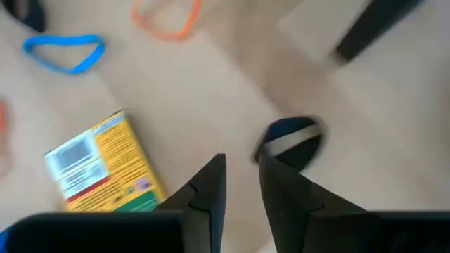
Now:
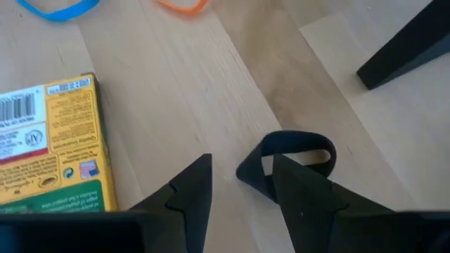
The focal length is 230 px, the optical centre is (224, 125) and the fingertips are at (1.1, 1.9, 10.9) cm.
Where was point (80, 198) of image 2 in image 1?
[144, 206]
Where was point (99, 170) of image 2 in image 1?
[151, 183]
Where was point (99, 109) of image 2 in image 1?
[136, 136]
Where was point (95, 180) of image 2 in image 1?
[150, 190]
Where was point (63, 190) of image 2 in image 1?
[130, 202]
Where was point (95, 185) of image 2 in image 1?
[151, 195]
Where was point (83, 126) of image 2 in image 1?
[129, 153]
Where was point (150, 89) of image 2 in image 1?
[169, 109]
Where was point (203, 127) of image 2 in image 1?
[217, 128]
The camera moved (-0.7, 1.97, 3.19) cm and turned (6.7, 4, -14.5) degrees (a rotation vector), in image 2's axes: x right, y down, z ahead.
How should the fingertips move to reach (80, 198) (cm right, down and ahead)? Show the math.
Same point in image 1: (144, 206)
Lens distortion: small
With the camera's turn undone = (144, 206) rotated by (-6.7, -4, 14.5) degrees = (99, 213)
Disparity in x = 99 - 80 = 19 px
Pixels from centre = 99 - 224 = -125 px
Depth = (focal length * move right - pixels from centre * move ahead) / disparity = (230 * (-0.7) - (-125) * 3.19) / 19 = (-161 - (-398.75)) / 19 = 237.75 / 19 = 12.5 cm
Right of the camera = (x - centre x) * depth / focal length = (80 - 224) * 12.5 / 230 = -7.8 cm
Down from the camera = (y - centre y) * depth / focal length = (198 - 125) * 12.5 / 230 = 4.0 cm
Offset = (right, down, depth) - fingertips = (-7.8, 4.0, 12.5) - (1.1, 1.9, 10.9) = (-8.9, 2.1, 1.6) cm
Would closing now pinch that exact spot? no
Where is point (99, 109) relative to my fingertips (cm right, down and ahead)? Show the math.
Same point in image 1: (136, 136)
Lens distortion: small
With the camera's turn undone = (136, 136) rotated by (-6.7, -4, 14.5) degrees = (113, 138)
Disparity in y = 138 - 109 = 29 px
Pixels from centre = 138 - 125 = 13 px
Depth = (focal length * move down - pixels from centre * move ahead) / disparity = (230 * 1.97 - 13 * 3.19) / 29 = (453.1 - 41.47) / 29 = 411.63 / 29 = 14.2 cm
Right of the camera = (x - centre x) * depth / focal length = (99 - 224) * 14.2 / 230 = -7.7 cm
Down from the camera = (y - centre y) * depth / focal length = (109 - 125) * 14.2 / 230 = -1.0 cm
Offset = (right, down, depth) - fingertips = (-7.7, -1.0, 14.2) - (1.1, 1.9, 10.9) = (-8.8, -2.9, 3.3) cm
Would closing now pinch that exact spot? no
